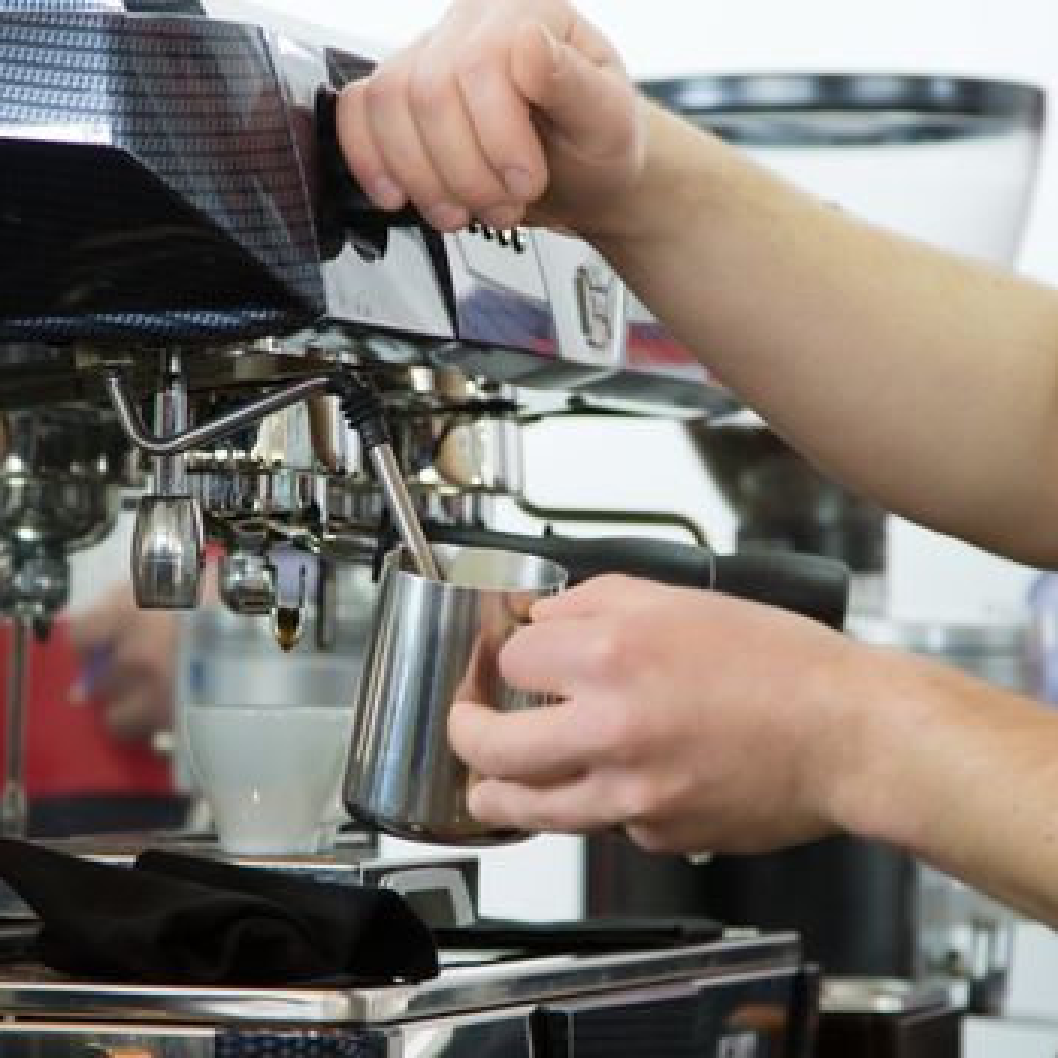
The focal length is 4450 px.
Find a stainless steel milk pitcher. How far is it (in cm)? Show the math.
Pixel: (430, 681)
Edge pixels: (388, 832), (479, 548)
Size in pixels = √((479 − 388)² + (832 − 548)²) = 298 px
True size ≈ 11.2 cm
Depth = focal length × true size ÷ size in pixels = 4450 × 11.2 ÷ 298 = 167.2 cm
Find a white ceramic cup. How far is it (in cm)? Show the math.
Pixel: (270, 772)
Edge pixels: (225, 705), (318, 850)
Size in pixels = √((318 − 225)² + (850 − 705)²) = 172 px
True size ≈ 7.9 cm
Depth = focal length × true size ÷ size in pixels = 4450 × 7.9 ÷ 172 = 204.4 cm
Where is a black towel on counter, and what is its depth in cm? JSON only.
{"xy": [210, 920], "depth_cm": 174.4}
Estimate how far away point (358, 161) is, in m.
1.787
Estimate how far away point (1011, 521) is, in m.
2.116
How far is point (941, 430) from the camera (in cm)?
209.6
